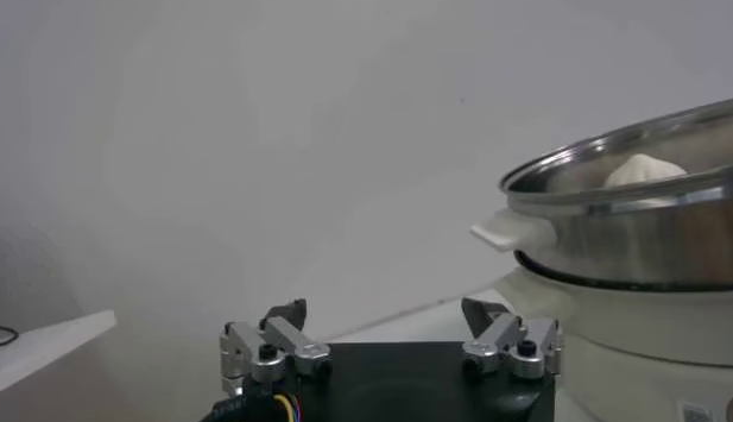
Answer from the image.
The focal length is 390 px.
pixel column 555, row 309 camera range:
31 cm
camera range to pixel column 668, row 88:
64 cm
pixel column 177, row 322 observed depth:
69 cm
pixel column 507, row 283 to pixel column 664, row 398 straight line:
14 cm
pixel column 509, row 63 depth value:
63 cm
pixel column 651, row 104 distance from viewpoint:
65 cm
